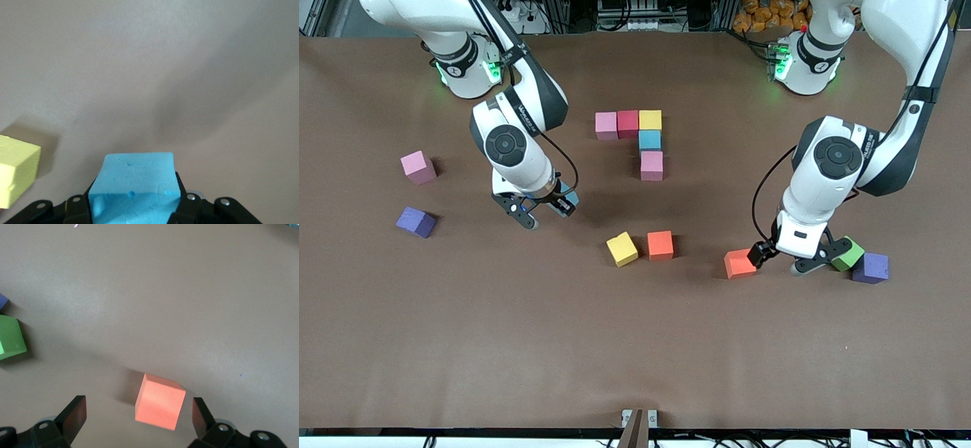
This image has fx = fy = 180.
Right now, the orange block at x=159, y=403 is 4 in from the gripper tips.
